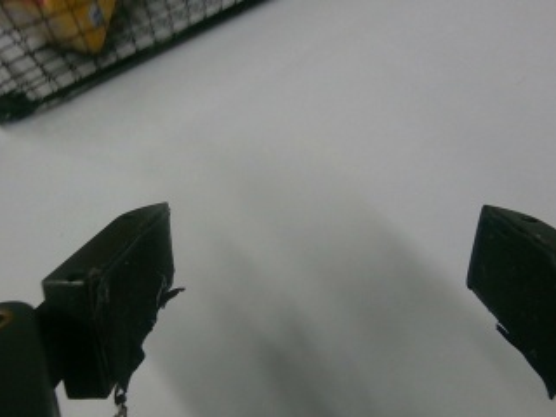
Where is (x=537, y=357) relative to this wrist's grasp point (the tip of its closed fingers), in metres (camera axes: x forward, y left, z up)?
(-0.041, -0.040, -0.022)

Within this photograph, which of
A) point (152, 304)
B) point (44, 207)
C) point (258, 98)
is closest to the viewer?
point (152, 304)

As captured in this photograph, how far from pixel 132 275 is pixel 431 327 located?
13.3 centimetres

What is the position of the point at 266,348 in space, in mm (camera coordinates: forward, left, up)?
(153, 5, -57)

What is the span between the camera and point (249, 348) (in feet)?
0.50

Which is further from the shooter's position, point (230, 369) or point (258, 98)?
point (258, 98)

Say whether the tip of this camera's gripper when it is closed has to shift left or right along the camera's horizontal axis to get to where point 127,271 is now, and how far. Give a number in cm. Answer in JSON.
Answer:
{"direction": "left", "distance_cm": 3.9}

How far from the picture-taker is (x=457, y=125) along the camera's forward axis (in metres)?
0.22

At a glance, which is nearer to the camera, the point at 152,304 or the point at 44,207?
the point at 152,304

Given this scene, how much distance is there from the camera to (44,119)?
20.5cm

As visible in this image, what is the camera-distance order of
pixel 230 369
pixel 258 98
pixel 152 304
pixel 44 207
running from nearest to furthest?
1. pixel 152 304
2. pixel 230 369
3. pixel 44 207
4. pixel 258 98

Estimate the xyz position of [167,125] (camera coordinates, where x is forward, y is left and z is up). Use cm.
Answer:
(20.8, 6.1, 4.5)

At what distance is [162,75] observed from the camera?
226 millimetres

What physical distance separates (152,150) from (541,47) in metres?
0.27

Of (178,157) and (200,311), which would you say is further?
(178,157)

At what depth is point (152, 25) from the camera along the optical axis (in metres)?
0.24

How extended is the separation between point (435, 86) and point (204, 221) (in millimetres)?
167

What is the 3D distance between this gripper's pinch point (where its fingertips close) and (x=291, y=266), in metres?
0.06

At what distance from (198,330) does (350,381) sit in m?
0.06

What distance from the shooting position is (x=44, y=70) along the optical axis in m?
0.22

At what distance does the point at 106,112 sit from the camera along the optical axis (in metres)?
0.21

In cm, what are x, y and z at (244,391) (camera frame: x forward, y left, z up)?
(14.4, 1.3, -7.0)

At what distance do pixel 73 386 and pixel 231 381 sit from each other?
0.294ft

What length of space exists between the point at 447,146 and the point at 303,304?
124mm

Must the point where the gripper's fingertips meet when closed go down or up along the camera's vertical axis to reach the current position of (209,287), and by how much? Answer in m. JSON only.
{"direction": "down", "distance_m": 0.028}

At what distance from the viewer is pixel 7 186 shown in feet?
0.60

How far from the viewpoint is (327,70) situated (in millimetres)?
237
